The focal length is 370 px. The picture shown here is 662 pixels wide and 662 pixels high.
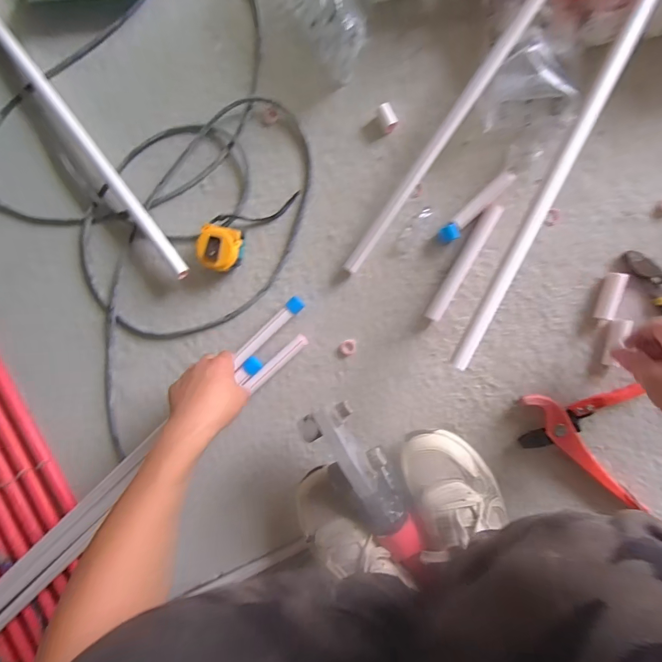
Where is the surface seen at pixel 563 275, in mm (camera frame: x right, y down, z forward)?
(319, -76, 514)

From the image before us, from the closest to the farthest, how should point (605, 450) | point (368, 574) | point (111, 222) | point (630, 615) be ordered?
point (630, 615) < point (368, 574) < point (605, 450) < point (111, 222)

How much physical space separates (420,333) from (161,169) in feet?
1.540

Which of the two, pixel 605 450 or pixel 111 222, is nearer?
pixel 605 450

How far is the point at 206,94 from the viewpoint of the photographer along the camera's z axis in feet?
1.901

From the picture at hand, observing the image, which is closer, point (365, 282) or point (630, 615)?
point (630, 615)

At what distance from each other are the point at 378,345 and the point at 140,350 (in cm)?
38.3

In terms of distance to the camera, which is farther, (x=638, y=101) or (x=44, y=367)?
(x=44, y=367)

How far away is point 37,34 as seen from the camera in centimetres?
60.9

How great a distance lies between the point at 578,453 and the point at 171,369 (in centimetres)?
61.2

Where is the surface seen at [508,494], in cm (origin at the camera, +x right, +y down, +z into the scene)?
(24.8, 22.9, 52.4)

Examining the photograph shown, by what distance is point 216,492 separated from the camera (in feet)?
1.983

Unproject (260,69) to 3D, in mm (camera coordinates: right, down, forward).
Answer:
(-106, -391, 560)

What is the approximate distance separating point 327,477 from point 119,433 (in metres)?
0.365

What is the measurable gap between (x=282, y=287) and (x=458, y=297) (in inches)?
10.24

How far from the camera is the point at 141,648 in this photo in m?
0.186

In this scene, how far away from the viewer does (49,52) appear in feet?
1.992

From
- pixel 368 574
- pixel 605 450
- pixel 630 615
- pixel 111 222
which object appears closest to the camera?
pixel 630 615

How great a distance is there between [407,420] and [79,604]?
0.415 m

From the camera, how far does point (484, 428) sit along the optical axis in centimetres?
53.3

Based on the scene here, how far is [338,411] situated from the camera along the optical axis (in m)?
0.482

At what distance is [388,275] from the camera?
548 millimetres

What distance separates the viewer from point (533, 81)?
45.2cm
